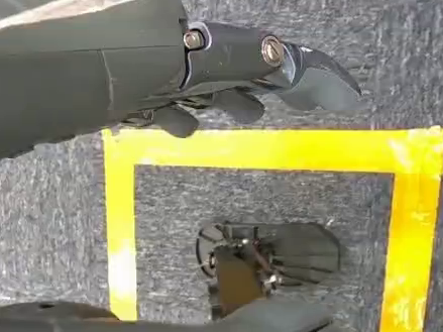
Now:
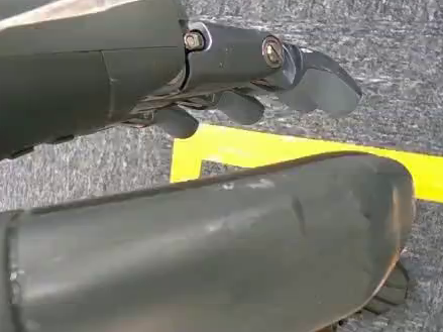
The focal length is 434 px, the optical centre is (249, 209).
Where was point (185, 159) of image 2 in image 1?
[117, 167]
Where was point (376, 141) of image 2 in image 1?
[292, 124]
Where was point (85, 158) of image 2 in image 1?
[17, 180]
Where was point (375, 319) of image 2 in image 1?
[316, 288]
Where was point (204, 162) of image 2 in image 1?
[136, 167]
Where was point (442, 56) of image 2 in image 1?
[338, 39]
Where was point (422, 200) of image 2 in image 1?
[340, 172]
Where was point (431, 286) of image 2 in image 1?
[360, 249]
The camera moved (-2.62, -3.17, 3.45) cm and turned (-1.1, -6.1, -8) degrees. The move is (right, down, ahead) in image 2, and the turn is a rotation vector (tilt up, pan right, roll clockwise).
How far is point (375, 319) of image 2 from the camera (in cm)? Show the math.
In image 1: (316, 288)
Lens distortion: small
Corrected for the turn = (316, 288) rotated by (1.1, 6.1, 8) degrees = (352, 293)
Disparity in y = 293 - 319 = -26 px
Pixels from centre = 293 - 209 = 84 px
Depth = (focal length * move down - pixels from centre * move ahead) / disparity = (434 * (-3.17) - 84 * 3.45) / (-26) = (-1375.78 - 289.8) / (-26) = -1665.58 / (-26) = 64.1 cm
